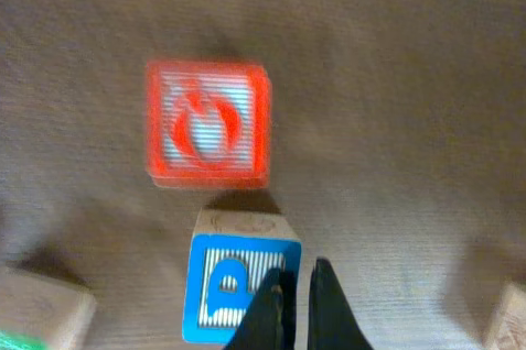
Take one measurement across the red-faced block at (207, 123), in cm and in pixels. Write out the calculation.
Real span ≈ 3.1 cm
Edges: (148, 123), (269, 125)
Span in the image = √((269 - 148)² + (125 - 123)²) = 121 px
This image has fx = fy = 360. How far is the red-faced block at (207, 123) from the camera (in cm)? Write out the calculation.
Distance from the camera = focal length × real span / span in the image = 360 × 3.1 / 121 = 9.2 cm
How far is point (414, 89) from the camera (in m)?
0.135
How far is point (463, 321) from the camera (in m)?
0.145
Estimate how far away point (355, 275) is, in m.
0.136
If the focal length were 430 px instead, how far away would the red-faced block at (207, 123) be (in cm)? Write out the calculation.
Distance from the camera = focal length × real span / span in the image = 430 × 3.1 / 121 = 11.0 cm
